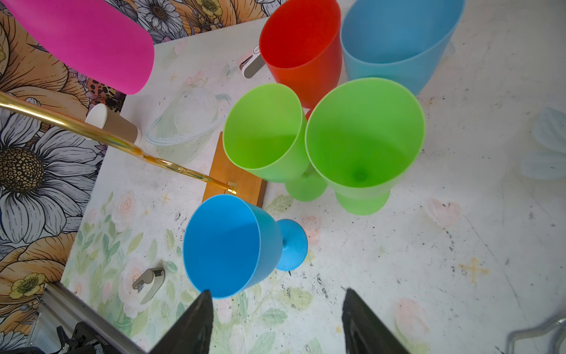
For the fingertips to be even with the blue bowl at x=396, y=34, the arm must advance 18.2 cm.
Relative to the end effector, the blue bowl at x=396, y=34 falls on the right.
In image space, the end effector points at the blue bowl at x=396, y=34 after moving up.
